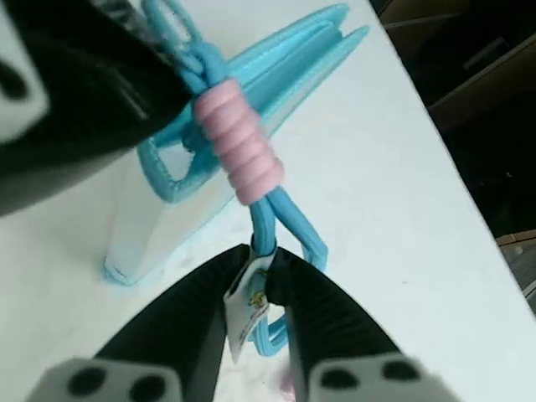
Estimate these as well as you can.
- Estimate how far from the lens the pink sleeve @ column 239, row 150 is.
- Looks like 114 millimetres.
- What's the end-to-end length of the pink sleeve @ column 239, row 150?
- Around 35 millimetres, longest side.
